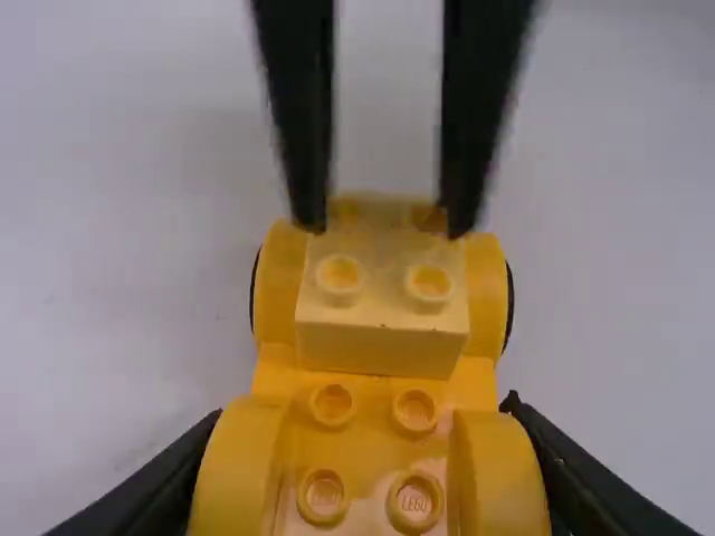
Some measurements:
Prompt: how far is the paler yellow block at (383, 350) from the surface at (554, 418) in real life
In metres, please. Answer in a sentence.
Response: From the surface at (554, 418) to the paler yellow block at (383, 350) it is 0.055 metres.

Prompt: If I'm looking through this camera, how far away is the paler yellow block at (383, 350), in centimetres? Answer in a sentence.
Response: Measured from the camera, the paler yellow block at (383, 350) is 8.5 centimetres away.

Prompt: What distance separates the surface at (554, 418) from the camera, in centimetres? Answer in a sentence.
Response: From the lens, the surface at (554, 418) is about 10.9 centimetres away.

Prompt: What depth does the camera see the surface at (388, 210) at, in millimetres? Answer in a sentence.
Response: The estimated depth of the surface at (388, 210) from the camera is 93 millimetres.

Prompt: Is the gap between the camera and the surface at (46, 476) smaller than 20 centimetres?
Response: Yes.

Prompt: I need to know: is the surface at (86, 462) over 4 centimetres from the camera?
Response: Yes.

